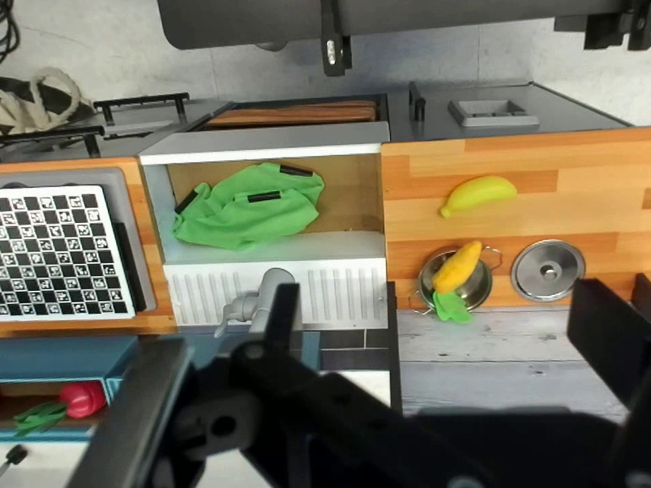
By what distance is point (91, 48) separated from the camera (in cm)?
120.8

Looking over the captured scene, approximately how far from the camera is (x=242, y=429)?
11.6cm

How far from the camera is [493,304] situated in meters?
0.677

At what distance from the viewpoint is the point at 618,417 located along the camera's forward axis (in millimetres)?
482

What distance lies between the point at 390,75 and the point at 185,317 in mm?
699

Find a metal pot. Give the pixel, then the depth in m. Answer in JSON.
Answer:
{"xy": [479, 285], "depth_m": 0.653}

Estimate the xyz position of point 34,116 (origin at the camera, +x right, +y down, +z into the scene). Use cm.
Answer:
(-69.7, -30.6, 123.9)

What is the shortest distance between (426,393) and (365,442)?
1.654ft

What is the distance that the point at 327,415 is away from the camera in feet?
0.280

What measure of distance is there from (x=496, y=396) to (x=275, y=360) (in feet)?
1.602

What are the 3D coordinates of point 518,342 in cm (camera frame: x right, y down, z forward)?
(24.3, 12.4, 61.3)

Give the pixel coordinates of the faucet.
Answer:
(272, 288)

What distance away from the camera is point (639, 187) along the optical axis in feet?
1.910

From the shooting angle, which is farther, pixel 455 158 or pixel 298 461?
pixel 455 158

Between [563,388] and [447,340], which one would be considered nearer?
[563,388]

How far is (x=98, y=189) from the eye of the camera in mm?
672

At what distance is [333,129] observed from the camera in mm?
739

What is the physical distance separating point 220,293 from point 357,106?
0.444m

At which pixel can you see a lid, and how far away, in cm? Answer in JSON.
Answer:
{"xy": [548, 271], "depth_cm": 64.5}

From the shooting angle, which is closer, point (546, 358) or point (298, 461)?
point (298, 461)
